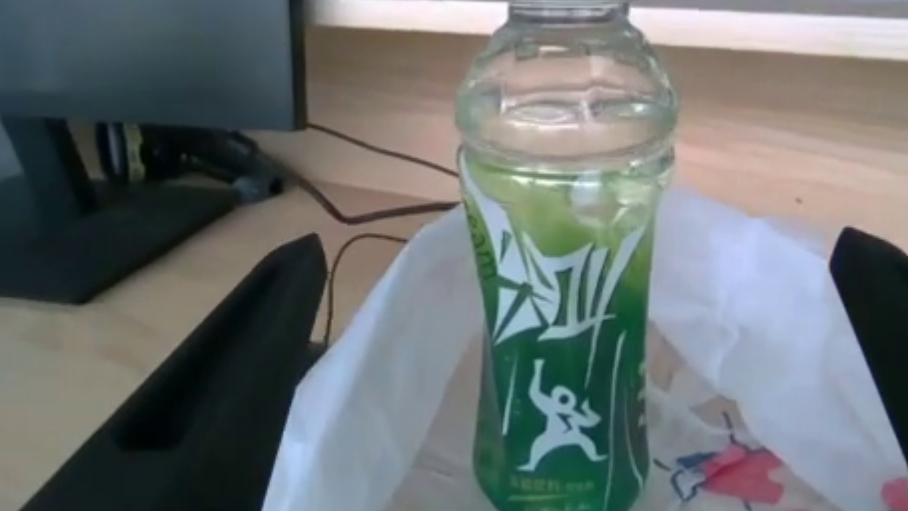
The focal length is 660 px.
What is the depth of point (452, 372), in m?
0.297
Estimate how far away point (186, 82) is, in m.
0.404
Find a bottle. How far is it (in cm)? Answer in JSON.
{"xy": [563, 108], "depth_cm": 16.9}
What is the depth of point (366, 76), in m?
0.534
